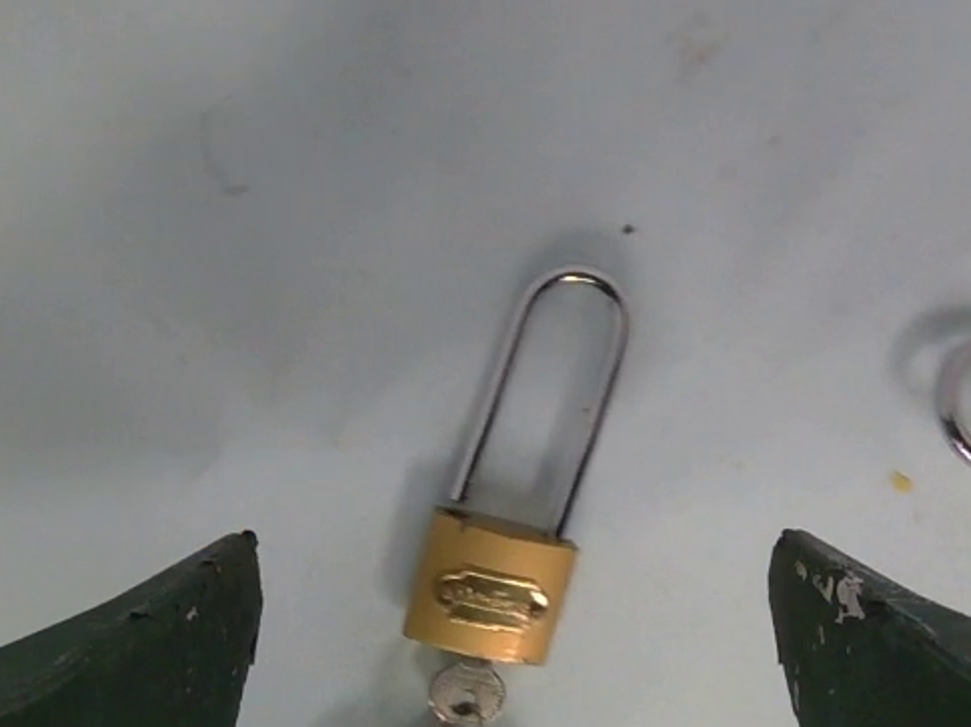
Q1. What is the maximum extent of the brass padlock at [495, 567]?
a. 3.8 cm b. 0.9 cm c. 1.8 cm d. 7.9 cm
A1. d.

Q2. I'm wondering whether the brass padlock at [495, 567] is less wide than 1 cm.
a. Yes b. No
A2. b.

